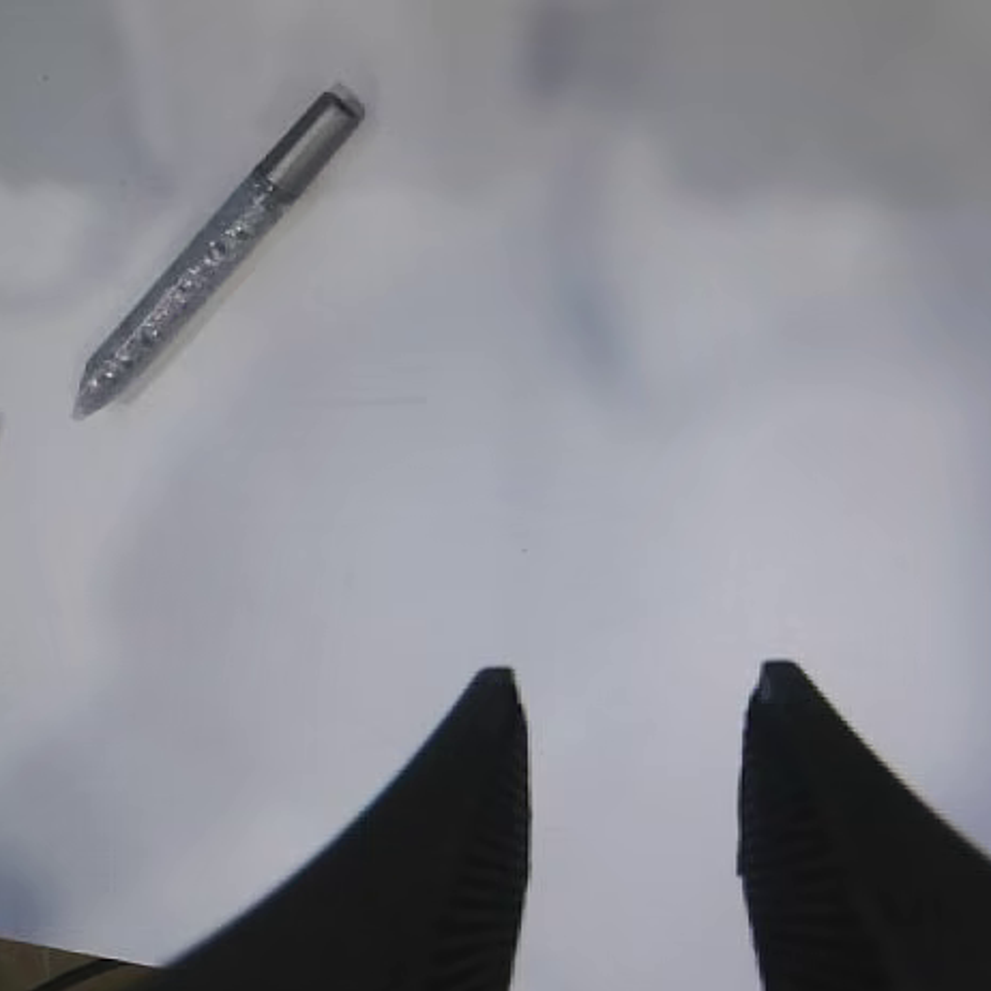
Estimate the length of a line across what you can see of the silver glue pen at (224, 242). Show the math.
Real span ≈ 13.6 cm
Endpoints: (75, 416), (352, 94)
Span in pixels = √((352 - 75)² + (416 - 94)²) = 425 px
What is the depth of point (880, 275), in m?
0.291
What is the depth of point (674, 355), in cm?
30.5
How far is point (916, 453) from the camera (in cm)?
29.8
